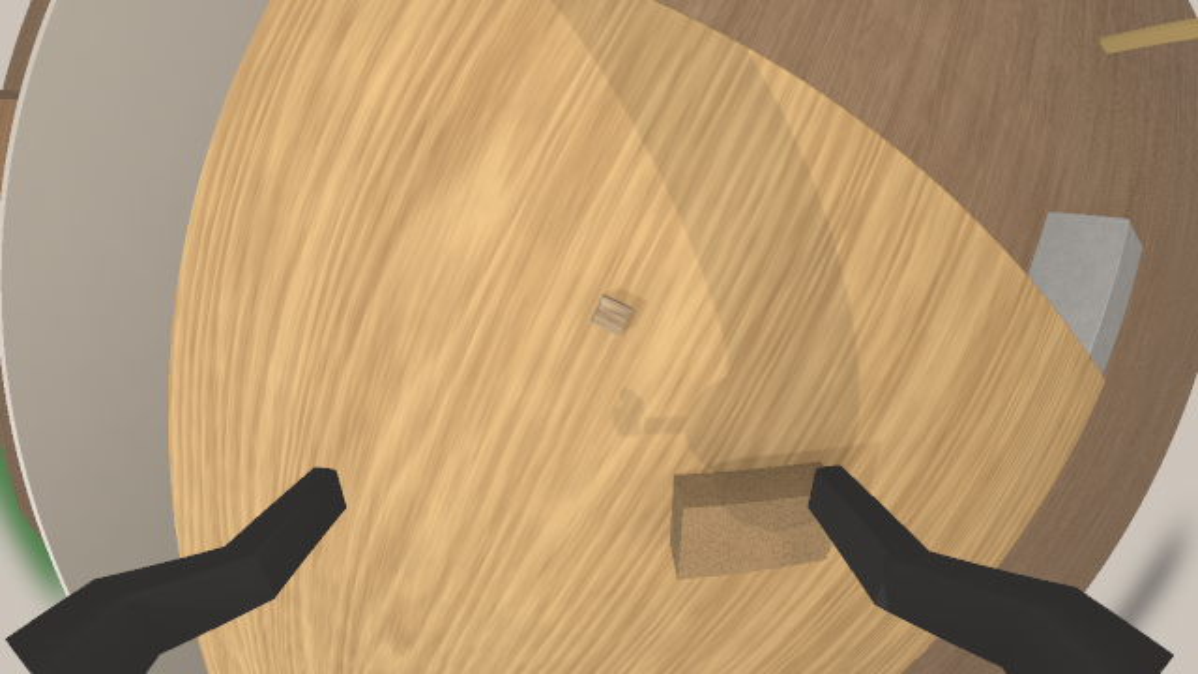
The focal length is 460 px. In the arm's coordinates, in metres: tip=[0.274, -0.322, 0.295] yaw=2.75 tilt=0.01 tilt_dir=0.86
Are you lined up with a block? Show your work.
Block: pixel (611, 315)
Where the gripper would land: (590, 294)
Gap right in the image ≈ 0.014 m
Gap up in the image ≈ -0.014 m
Image right, in the arm's axes = (cos(yaw), sin(yaw)) = (cos(2.75), sin(2.75)) = (-0.924, 0.382)
Image up, in the arm's axes = (-sin(yaw), cos(yaw)) = (-0.382, -0.924)
Move = gap right * image right + gap up * image up = 0.014 * (-0.924, 0.382) + (-0.014) * (-0.382, -0.924) = (-0.008, 0.018) m
Target = tip + move = (0.274, -0.322) + (-0.008, 0.018) = (0.266, -0.304) m
Length of the move = sqrt((-0.008)^2 + 0.018^2) = 0.01970 m
Lined up (within 0.02 m)? 0.01970 < 0.02, so yes
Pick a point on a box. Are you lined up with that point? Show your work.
Box: pixel (744, 521)
Where the gripper would land: (590, 294)
Gap right in the image ≈ 0.115 m
Gap up in the image ≈ -0.166 m
Image right, in the arm's axes = (cos(yaw), sin(yaw)) = (cos(2.75), sin(2.75)) = (-0.924, 0.382)
Image up, in the arm's axes = (-sin(yaw), cos(yaw)) = (-0.382, -0.924)
Move = gap right * image right + gap up * image up = 0.115 * (-0.924, 0.382) + (-0.166) * (-0.382, -0.924) = (-0.043, 0.197) m
Target = tip + move = (0.274, -0.322) + (-0.043, 0.197) = (0.231, -0.125) m
Length of the move = sqrt((-0.043)^2 + 0.197^2) = 0.202 m
Lined up (within 0.02 m)? 0.202 >= 0.02, so no
